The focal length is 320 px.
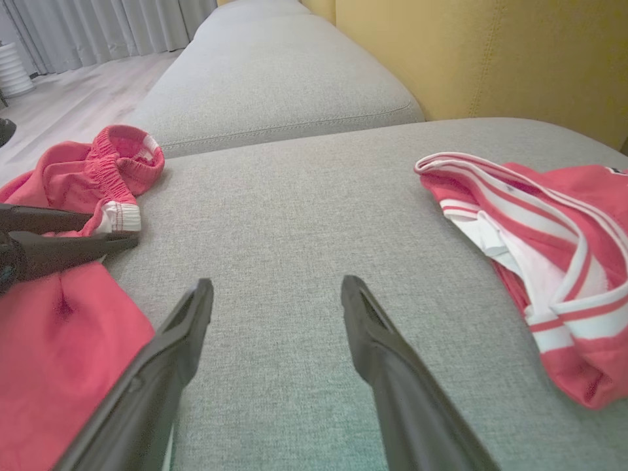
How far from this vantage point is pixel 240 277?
202mm

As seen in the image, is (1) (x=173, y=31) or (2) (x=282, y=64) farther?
(1) (x=173, y=31)

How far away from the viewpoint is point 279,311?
7.18 inches

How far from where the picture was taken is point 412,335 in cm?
17.3

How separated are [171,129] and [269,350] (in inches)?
18.97

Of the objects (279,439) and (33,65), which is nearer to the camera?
(279,439)

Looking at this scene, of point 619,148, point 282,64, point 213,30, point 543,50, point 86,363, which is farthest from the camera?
point 213,30

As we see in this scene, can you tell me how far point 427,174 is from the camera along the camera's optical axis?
25.0 centimetres

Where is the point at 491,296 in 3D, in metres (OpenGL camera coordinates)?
(0.099, -0.035, -0.191)

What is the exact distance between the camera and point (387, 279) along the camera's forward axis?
0.659 ft

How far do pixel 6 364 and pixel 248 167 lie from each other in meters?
0.249

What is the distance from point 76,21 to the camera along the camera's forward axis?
281.3 cm

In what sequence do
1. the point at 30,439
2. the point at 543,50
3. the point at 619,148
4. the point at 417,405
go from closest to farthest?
the point at 417,405 < the point at 30,439 < the point at 543,50 < the point at 619,148

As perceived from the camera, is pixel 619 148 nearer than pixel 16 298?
No

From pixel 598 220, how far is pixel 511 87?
0.387 m

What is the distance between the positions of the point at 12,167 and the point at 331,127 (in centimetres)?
160.9

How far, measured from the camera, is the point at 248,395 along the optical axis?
0.485 ft

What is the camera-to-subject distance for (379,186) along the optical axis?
0.280 metres

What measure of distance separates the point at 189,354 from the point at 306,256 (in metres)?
0.140

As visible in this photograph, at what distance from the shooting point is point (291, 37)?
0.906 m

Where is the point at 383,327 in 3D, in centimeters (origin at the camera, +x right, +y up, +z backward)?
(1.9, -2.5, -9.0)

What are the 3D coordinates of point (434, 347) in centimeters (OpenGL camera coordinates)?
(6.1, -5.7, -16.8)

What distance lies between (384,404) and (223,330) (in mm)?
122
